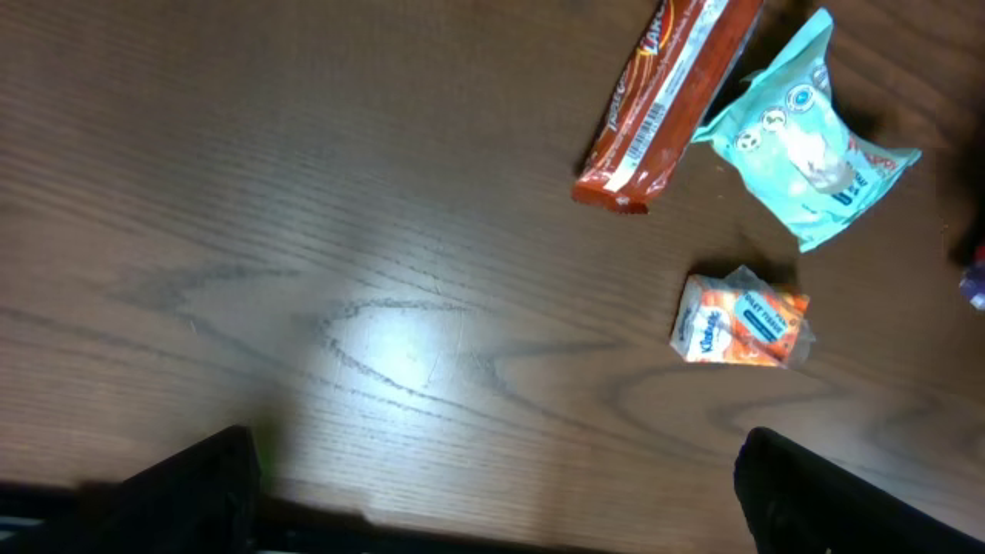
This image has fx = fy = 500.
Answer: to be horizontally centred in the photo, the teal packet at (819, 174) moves left.
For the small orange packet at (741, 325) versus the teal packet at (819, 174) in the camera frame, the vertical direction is down.
